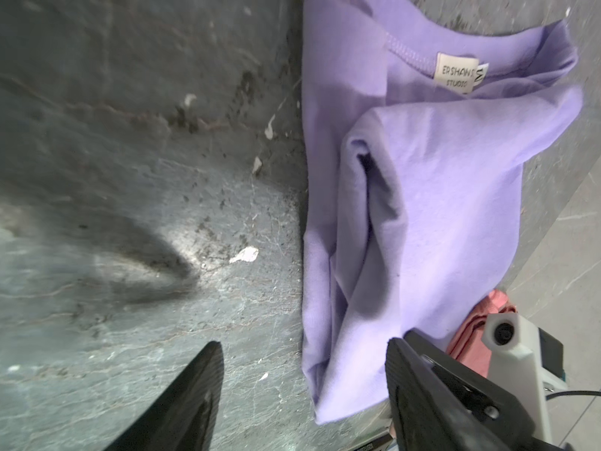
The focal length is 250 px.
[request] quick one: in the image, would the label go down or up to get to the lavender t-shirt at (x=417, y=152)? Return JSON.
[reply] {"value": "down"}
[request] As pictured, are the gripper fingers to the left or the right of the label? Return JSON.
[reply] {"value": "left"}
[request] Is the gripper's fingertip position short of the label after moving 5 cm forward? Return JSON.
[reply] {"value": true}
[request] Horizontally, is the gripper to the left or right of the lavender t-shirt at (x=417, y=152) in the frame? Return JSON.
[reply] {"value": "left"}
